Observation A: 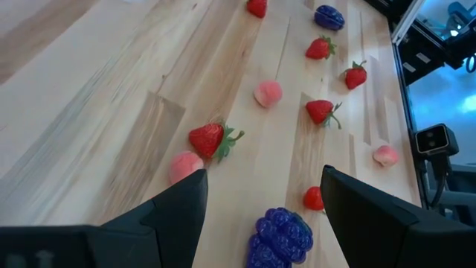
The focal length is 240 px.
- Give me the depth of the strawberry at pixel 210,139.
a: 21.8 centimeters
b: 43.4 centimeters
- a
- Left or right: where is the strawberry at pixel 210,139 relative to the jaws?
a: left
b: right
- a
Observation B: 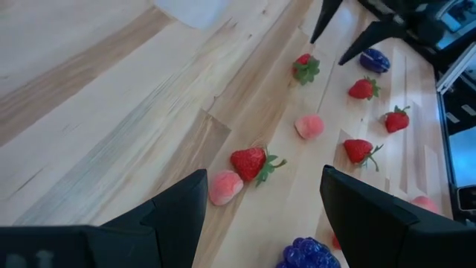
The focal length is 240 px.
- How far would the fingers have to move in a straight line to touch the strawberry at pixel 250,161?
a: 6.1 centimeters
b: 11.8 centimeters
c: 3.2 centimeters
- b
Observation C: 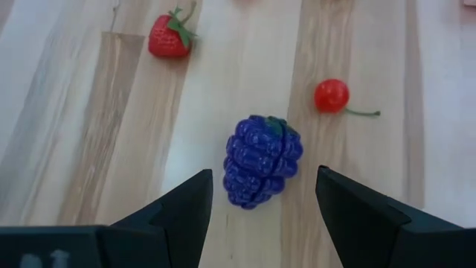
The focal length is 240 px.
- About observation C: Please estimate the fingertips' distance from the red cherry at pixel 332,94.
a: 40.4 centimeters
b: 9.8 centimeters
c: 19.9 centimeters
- b
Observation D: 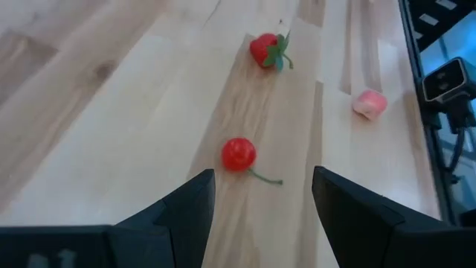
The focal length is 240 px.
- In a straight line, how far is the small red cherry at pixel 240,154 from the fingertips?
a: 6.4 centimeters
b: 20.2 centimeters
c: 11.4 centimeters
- a
